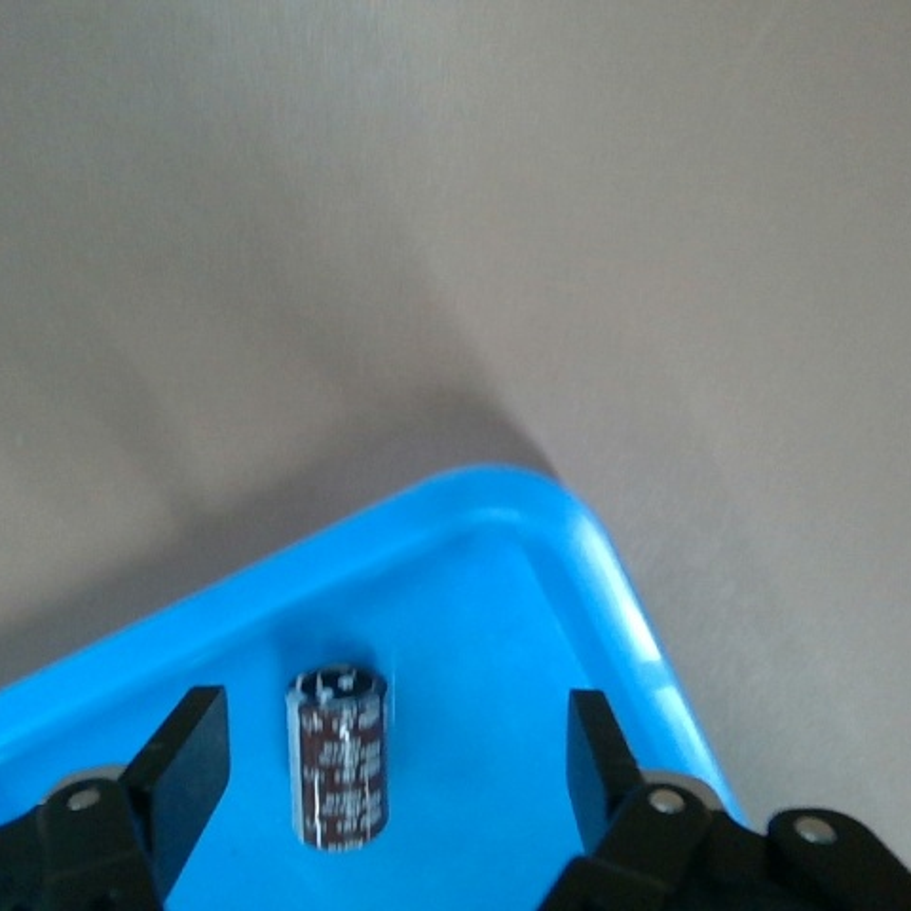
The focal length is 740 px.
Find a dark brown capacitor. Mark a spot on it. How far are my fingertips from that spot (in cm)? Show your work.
Where the fingertips would meet: at (396, 741), depth: about 16.4 cm
Dark brown capacitor: at (338, 754), depth: about 20.7 cm
Ahead = object depth - fingertip depth = 20.7 - 16.4 = 4.3 cm
Right of the fingertips: about -1.9 cm
Down from the fingertips: about 2.0 cm
Straight-line distance = sqrt(ahead^2 + right^2 + down^2) = sqrt(4.3^2 + (-1.9)^2 + 2.0^2) = 5.1 cm
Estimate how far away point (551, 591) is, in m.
0.224
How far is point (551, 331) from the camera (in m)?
0.215
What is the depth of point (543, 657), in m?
0.231
